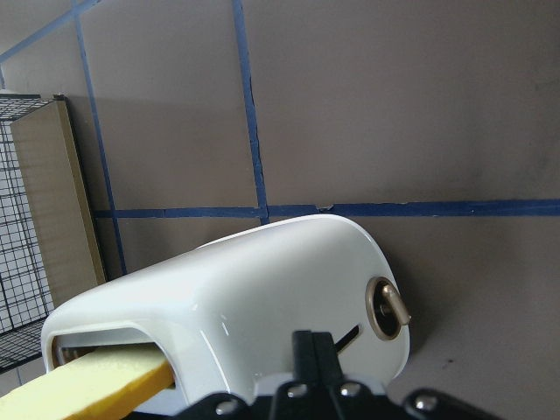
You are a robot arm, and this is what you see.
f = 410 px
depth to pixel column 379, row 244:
30 centimeters
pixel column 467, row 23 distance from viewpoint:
24 centimeters
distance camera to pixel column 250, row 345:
19 centimeters
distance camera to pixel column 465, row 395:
28 centimeters
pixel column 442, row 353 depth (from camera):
29 centimeters
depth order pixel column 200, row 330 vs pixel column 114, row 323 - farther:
Pixel column 114, row 323
